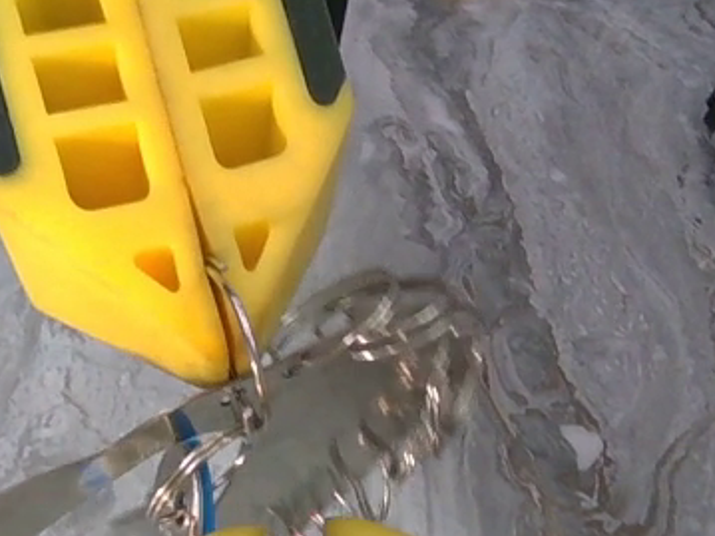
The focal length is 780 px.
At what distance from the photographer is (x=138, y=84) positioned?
9.8 centimetres

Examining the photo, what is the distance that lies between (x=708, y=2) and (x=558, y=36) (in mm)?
168

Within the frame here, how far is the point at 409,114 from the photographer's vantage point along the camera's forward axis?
484 mm

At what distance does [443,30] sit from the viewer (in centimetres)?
55.3

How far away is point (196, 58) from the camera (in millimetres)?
105

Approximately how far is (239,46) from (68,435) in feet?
0.80

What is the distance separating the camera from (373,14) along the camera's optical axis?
0.55m

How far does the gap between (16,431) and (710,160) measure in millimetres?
439

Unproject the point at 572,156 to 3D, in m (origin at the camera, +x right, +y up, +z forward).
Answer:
(0.131, 0.068, 0.489)

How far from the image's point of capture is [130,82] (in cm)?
9.7

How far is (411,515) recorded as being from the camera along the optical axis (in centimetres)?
31.6

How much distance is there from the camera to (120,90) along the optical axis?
0.338 feet

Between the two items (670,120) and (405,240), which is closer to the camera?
(405,240)

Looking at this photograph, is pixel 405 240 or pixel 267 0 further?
pixel 405 240

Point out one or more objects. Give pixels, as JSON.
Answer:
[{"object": "keys", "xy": [317, 421]}, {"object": "keyring", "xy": [239, 317]}]

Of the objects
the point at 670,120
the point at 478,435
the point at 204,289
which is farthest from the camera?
the point at 670,120

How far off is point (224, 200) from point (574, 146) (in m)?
0.43

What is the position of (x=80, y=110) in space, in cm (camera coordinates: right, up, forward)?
(-3.5, 2.0, 9.5)
